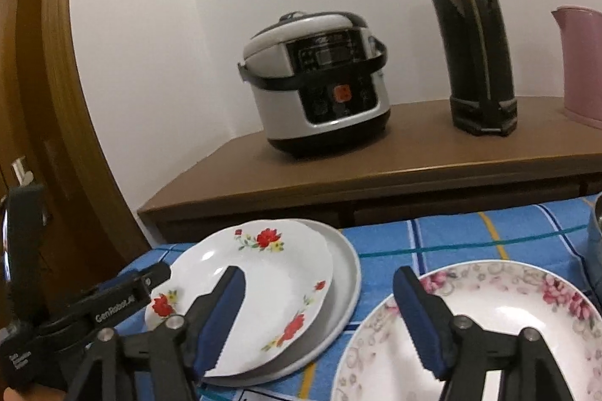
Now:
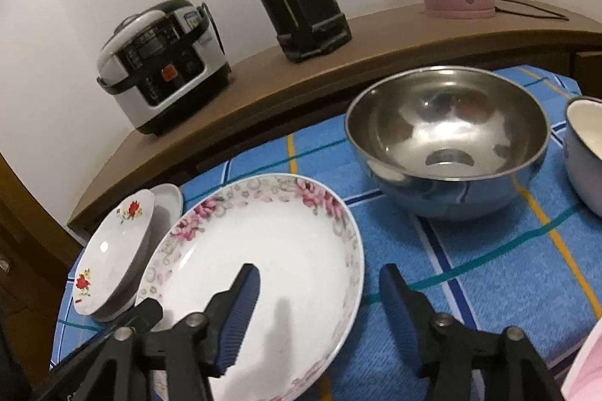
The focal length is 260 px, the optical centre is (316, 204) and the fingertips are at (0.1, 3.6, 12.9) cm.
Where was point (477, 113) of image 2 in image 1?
out of view
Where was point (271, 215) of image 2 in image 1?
[503, 304]
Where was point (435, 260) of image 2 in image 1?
out of view
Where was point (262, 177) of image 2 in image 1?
[507, 264]
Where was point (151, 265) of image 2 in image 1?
[353, 345]
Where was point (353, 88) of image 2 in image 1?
[533, 182]
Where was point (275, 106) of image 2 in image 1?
[467, 178]
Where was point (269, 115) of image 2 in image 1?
[458, 185]
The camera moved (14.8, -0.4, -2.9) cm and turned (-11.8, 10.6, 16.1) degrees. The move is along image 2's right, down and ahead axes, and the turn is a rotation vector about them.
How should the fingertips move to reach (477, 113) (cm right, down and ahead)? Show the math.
In image 1: out of view, so can't triangulate
Depth: about 15.4 cm
Right of the camera: about 11.7 cm
Down from the camera: about -6.6 cm
From the fingertips = (right, down, depth) - fingertips = (11.7, -6.6, 15.4) - (0.1, 3.6, 12.9) = (11.6, -10.2, 2.5) cm
Between the fingers? no
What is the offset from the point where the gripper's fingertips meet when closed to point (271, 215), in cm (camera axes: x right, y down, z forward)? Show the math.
In image 1: (503, 304)
Lens distortion: too large to triangulate
Depth: about 19.3 cm
Right of the camera = (x - centre x) * depth / focal length = (271 - 316) * 19.3 / 260 = -3.3 cm
Down from the camera = (y - centre y) * depth / focal length = (215 - 204) * 19.3 / 260 = 0.8 cm
From the fingertips = (right, down, depth) - fingertips = (-3.3, 0.8, 19.3) - (0.1, 3.6, 12.9) = (-3.4, -2.8, 6.4) cm
Between the fingers? no
